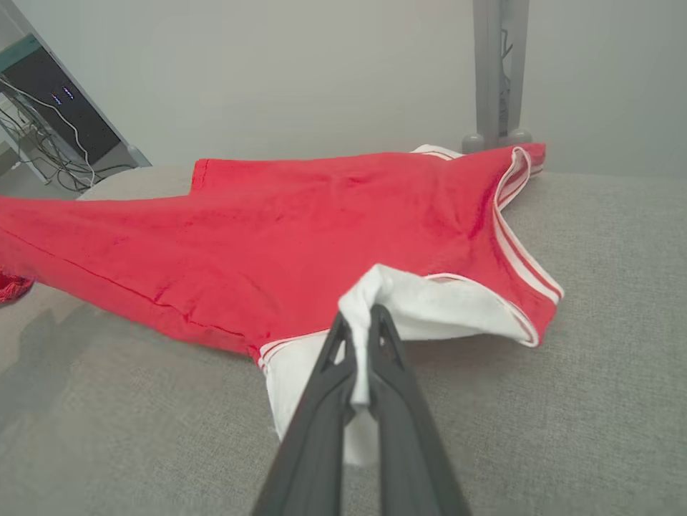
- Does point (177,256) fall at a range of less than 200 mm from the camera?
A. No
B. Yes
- A
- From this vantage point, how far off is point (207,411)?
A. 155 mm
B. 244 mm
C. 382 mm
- B
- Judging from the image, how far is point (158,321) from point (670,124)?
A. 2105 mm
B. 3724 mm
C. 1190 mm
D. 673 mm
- D
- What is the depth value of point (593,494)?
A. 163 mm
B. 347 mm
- A
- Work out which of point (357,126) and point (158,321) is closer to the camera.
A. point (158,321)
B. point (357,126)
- A
